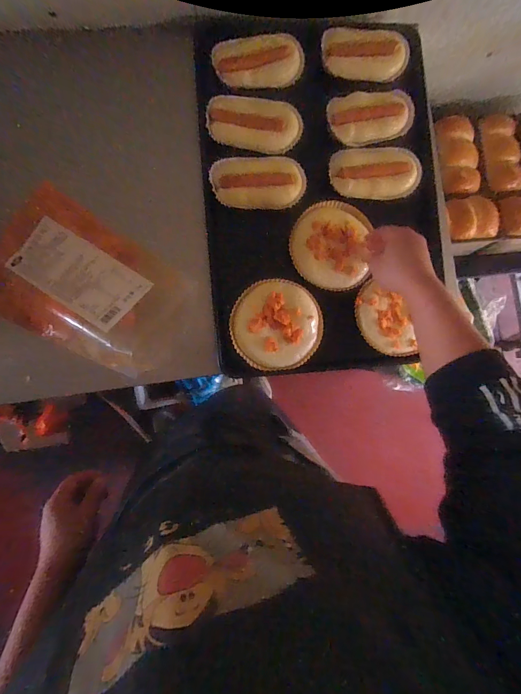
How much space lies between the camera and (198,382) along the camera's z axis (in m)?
1.258

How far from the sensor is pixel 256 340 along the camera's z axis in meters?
0.564

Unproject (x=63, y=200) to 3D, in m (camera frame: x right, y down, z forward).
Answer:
(-0.316, -0.236, 0.556)

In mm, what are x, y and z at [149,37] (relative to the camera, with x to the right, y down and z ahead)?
(-192, -537, 600)

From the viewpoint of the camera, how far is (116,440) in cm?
134.6

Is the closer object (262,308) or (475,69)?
(262,308)

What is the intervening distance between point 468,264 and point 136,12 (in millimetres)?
978

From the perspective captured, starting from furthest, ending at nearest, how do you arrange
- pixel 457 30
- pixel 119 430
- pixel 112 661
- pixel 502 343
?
pixel 502 343
pixel 119 430
pixel 457 30
pixel 112 661

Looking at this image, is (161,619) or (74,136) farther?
(74,136)

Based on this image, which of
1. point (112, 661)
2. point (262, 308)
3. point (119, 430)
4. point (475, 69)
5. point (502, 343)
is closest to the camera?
point (112, 661)

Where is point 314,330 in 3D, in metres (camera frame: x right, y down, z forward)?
(0.091, -0.027, 0.578)

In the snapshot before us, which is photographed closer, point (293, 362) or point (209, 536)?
point (209, 536)

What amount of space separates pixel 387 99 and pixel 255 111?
235mm

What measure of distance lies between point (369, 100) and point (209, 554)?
2.337 feet

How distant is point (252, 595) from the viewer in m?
0.218

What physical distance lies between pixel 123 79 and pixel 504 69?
88.3 cm

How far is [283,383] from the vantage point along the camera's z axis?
33.80 inches

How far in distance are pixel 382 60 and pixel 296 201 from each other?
12.00 inches

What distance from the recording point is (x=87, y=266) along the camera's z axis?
1.646 ft

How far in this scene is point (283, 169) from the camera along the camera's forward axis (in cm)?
57.5

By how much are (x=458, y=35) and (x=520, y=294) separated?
1.198 meters

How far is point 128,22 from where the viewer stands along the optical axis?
59.1cm

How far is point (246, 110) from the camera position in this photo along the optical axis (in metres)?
0.569
